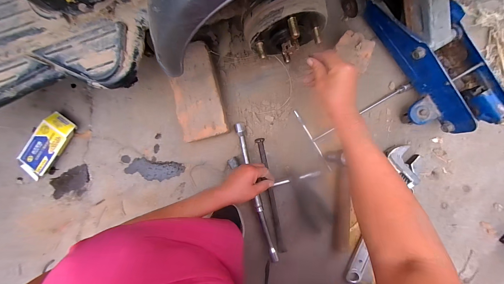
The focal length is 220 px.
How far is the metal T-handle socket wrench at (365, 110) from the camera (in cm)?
54.9
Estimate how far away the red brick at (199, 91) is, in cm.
56.3
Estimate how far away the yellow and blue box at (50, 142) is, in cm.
60.1
